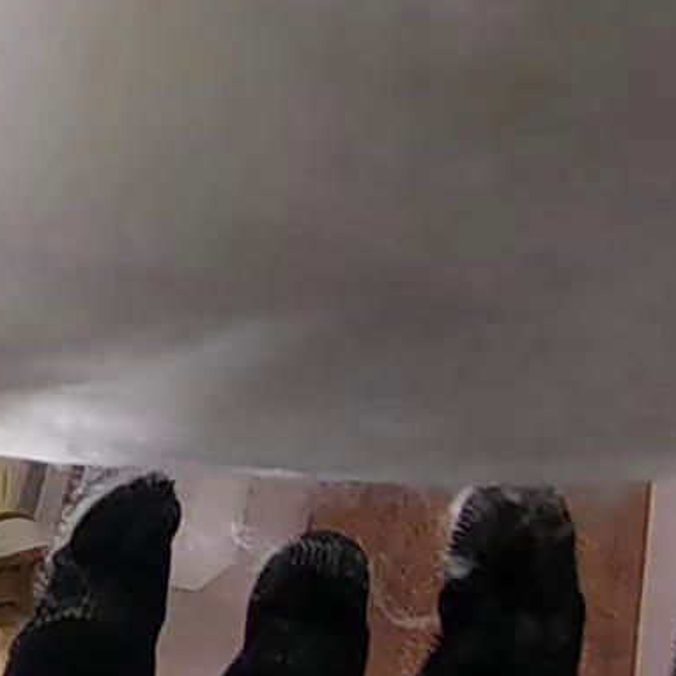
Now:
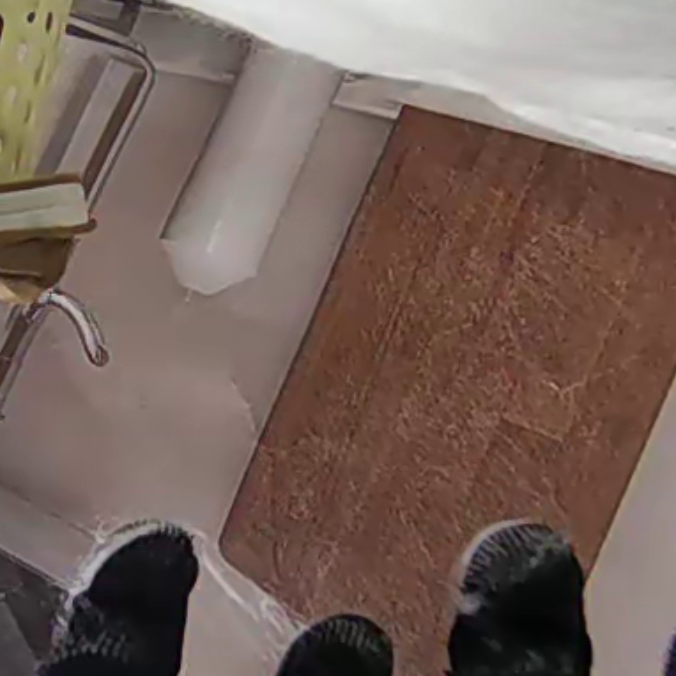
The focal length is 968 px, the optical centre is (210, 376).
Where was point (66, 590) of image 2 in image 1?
out of view
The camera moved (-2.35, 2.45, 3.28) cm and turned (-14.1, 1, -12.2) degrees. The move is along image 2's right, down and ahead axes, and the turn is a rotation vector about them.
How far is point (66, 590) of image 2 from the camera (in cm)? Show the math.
Same point in image 1: out of view, so can't triangulate
Depth by eye ≈ 51.2 cm
